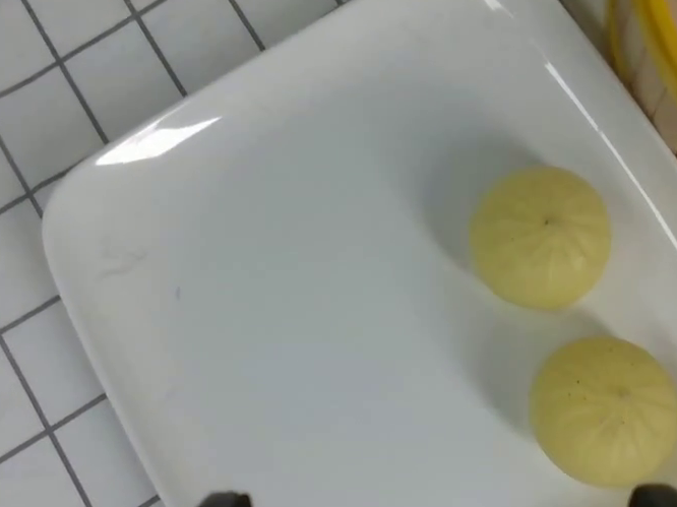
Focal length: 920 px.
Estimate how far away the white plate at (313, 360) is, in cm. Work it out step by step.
True size: about 24.4 cm
Edge pixels: (148, 468), (672, 158)
Size in pixels = sqrt((672 - 148)^2 + (468 - 158)^2) = 609 px
Depth = focal length * true size / size in pixels = 920 * 24.4 / 609 = 36.9 cm
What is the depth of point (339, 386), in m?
0.381
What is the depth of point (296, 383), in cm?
38.4
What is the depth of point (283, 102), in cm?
40.6
